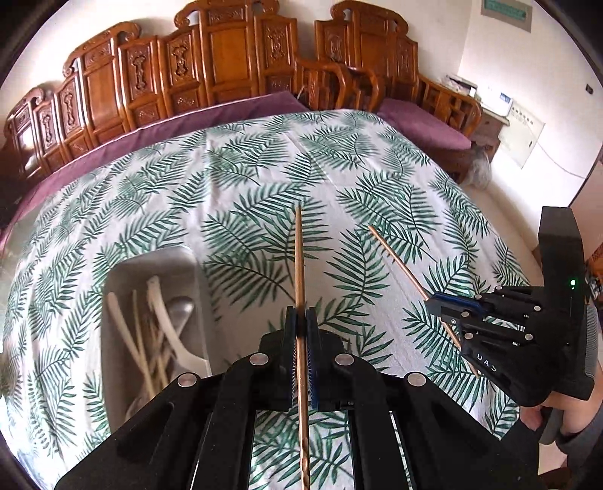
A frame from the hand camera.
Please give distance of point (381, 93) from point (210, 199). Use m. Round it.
0.68 m
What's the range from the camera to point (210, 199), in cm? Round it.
34 cm
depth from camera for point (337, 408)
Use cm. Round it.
7 cm
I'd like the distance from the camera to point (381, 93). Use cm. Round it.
62 cm
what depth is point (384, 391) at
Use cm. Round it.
6 cm
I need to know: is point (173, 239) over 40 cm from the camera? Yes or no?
No
